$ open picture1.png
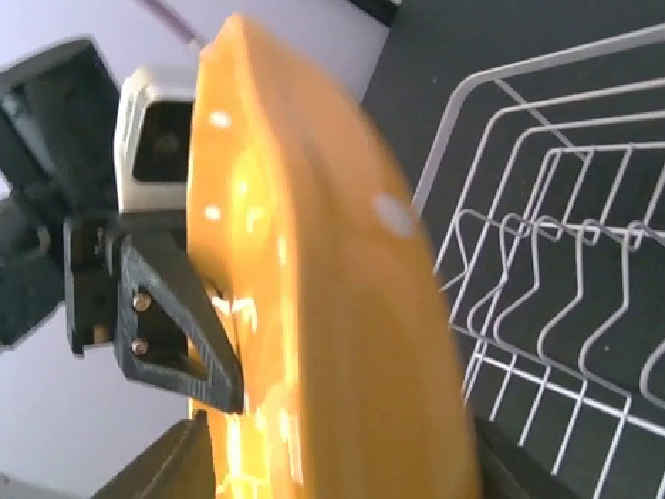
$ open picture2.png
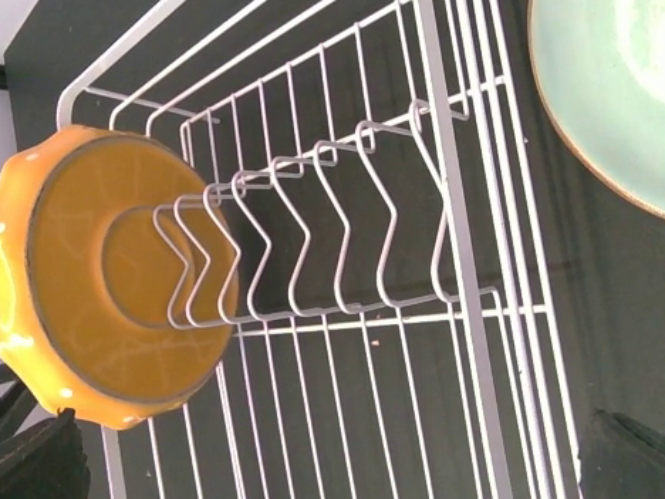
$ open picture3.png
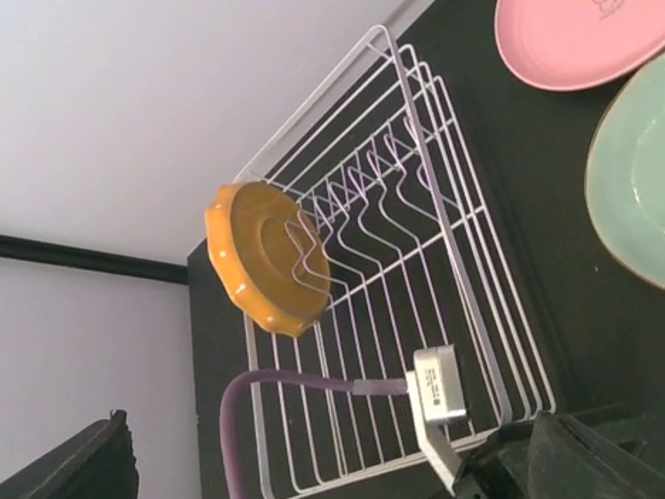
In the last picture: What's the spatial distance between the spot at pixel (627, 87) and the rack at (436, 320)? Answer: 0.270 m
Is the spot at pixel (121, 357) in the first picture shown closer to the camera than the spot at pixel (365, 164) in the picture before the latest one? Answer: Yes
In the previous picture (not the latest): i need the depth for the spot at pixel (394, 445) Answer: 0.355 m
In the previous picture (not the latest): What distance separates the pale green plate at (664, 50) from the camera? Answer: 0.231 m
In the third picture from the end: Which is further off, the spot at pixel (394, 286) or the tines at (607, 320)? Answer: The tines at (607, 320)
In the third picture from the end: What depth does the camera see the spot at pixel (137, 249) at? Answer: 0.217 m
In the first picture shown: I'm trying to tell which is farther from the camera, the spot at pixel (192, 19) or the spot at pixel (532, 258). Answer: The spot at pixel (192, 19)
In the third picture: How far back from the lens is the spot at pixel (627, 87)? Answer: 0.438 m
